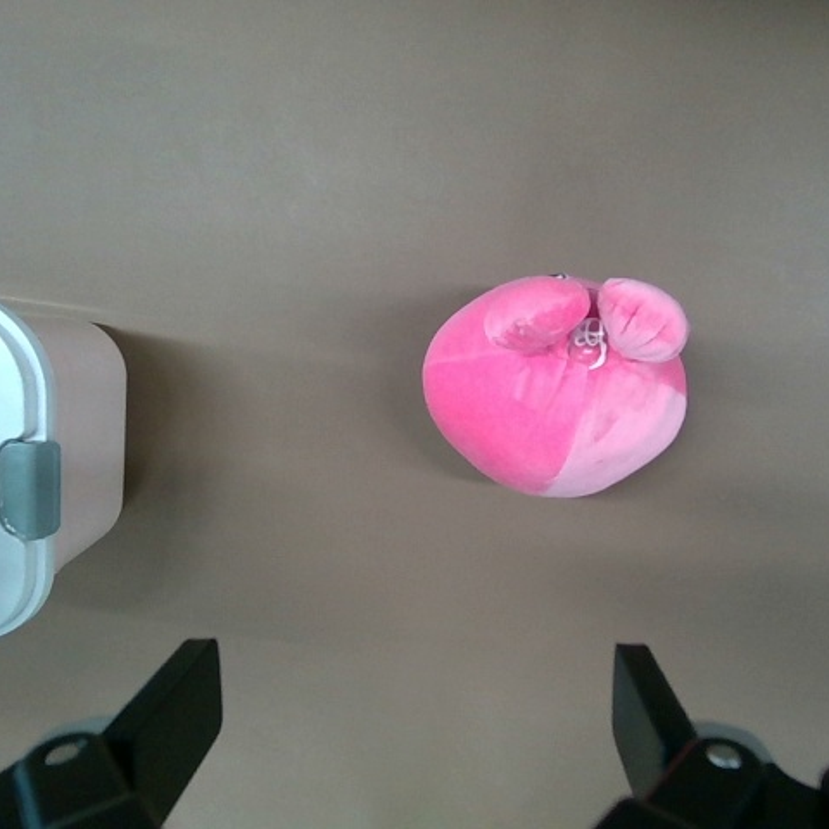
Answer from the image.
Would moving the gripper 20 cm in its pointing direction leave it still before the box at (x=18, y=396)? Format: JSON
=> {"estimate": true}
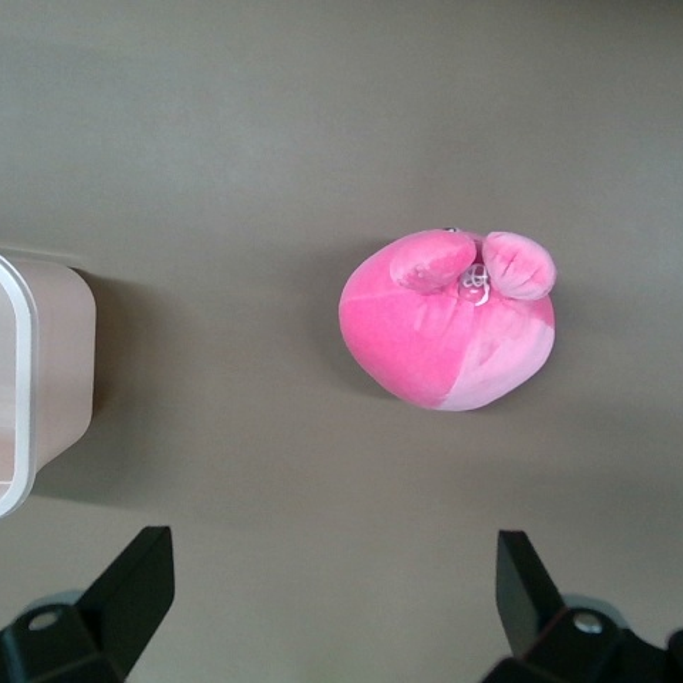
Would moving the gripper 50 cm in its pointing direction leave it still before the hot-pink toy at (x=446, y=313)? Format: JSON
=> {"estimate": false}
